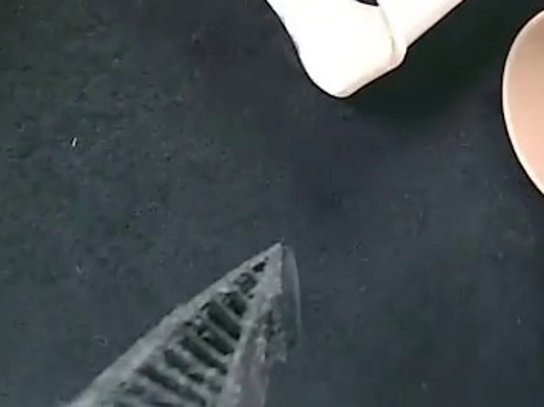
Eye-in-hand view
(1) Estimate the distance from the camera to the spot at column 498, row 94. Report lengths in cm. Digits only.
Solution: 24.7
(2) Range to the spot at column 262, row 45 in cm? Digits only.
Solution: 23.2
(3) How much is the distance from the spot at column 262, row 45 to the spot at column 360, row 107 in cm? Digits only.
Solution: 3.9
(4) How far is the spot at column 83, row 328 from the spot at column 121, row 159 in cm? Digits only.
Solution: 5.3
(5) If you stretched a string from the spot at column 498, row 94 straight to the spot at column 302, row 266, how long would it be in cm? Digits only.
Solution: 9.6
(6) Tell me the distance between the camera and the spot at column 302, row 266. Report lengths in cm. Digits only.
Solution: 23.3
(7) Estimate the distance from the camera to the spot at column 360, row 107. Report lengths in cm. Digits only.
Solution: 23.7
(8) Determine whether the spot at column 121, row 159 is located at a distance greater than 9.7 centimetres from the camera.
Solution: Yes.
